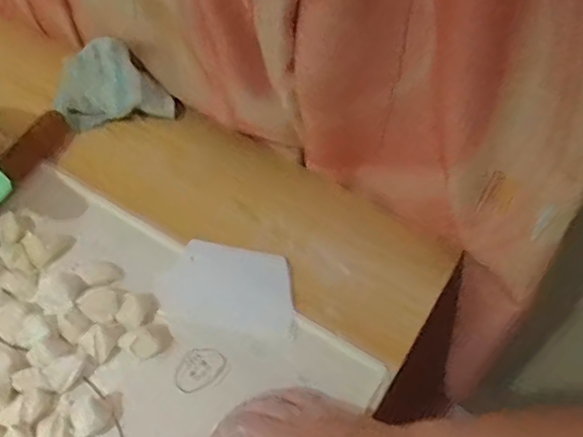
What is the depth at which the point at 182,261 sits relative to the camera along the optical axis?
0.531m

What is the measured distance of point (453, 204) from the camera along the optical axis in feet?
1.791

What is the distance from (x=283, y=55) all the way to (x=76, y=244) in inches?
9.90

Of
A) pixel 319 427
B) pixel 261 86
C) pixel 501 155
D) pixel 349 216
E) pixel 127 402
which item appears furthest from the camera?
pixel 349 216

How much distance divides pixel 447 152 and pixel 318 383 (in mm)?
219

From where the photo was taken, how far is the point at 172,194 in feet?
1.884

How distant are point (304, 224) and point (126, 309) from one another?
0.638 ft

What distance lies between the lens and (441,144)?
0.505 meters

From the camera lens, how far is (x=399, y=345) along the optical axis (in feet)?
1.631

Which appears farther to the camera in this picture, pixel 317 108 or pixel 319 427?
pixel 317 108

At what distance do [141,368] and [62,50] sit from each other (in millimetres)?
438

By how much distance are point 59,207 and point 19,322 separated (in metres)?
0.134

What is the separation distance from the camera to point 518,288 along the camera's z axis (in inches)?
20.99

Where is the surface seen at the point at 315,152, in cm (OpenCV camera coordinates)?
(2.5, -6.7, 61.0)

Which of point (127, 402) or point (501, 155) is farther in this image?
point (501, 155)

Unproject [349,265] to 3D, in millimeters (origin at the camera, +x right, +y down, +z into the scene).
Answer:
(54, 44, 553)

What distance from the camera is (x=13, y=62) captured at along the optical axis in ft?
2.317

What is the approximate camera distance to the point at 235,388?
46.4 centimetres

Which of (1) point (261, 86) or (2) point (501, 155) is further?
(1) point (261, 86)

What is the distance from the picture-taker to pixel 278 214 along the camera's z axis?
587 mm

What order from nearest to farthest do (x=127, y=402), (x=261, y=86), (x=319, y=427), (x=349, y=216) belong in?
(x=319, y=427) < (x=127, y=402) < (x=261, y=86) < (x=349, y=216)

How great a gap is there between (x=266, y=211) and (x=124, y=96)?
207 mm

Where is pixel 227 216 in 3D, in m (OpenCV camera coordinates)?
(-0.062, -0.001, 0.567)
